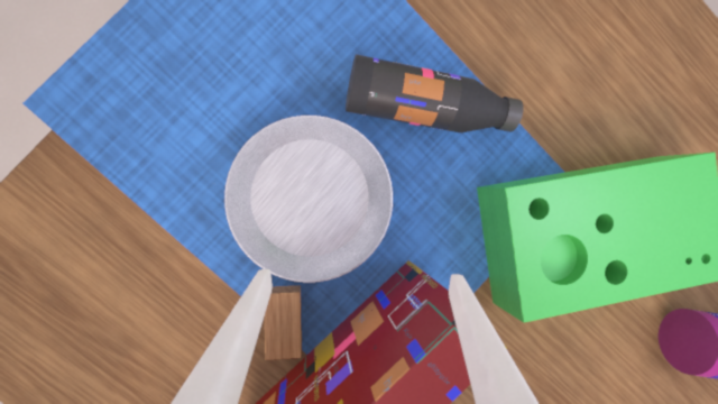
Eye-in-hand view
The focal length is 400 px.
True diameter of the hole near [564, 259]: 1.7 inches
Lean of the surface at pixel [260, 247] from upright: 33°
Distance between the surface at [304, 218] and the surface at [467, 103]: 6.9 inches
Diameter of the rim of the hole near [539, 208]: 0.7 inches
